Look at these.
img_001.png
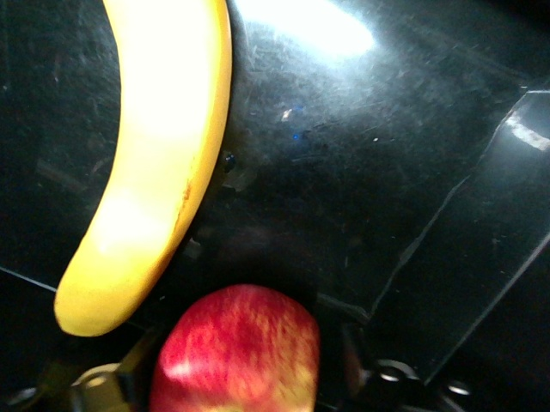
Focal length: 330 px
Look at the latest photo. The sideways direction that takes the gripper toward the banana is left.
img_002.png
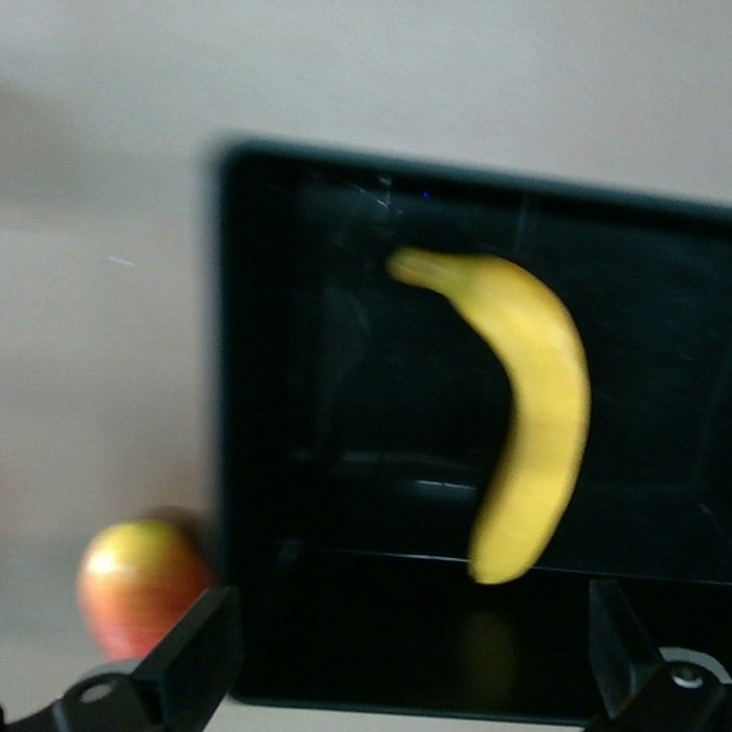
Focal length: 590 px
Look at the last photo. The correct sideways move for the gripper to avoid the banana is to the left.
